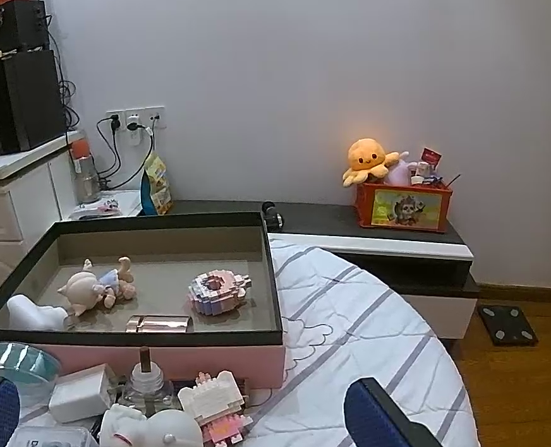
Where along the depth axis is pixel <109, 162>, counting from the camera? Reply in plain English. Roughly 149 cm.
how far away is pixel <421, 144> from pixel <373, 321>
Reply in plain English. roughly 121 cm
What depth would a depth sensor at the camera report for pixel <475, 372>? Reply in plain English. Roughly 122 cm.
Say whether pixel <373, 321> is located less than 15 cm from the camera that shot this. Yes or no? No
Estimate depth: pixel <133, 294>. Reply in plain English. 40 cm from the camera.
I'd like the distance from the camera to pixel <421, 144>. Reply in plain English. Approximately 142 cm.
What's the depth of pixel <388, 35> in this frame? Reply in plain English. Depth: 127 cm.
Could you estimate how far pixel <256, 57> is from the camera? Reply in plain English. Approximately 133 cm.
